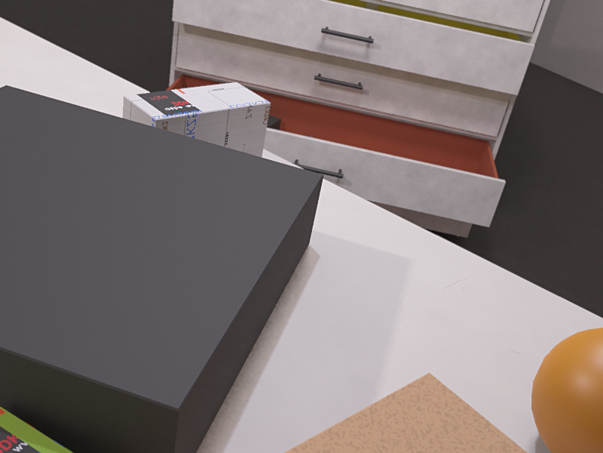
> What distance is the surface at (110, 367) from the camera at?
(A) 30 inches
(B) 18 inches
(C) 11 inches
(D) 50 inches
(C)
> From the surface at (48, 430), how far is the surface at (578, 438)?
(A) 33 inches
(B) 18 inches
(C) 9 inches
(C)
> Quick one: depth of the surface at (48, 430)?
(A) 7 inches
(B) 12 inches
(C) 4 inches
(B)
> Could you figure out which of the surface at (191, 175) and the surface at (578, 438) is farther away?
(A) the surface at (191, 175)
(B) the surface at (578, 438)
(A)
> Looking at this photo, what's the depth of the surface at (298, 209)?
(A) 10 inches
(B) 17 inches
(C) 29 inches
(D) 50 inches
(B)
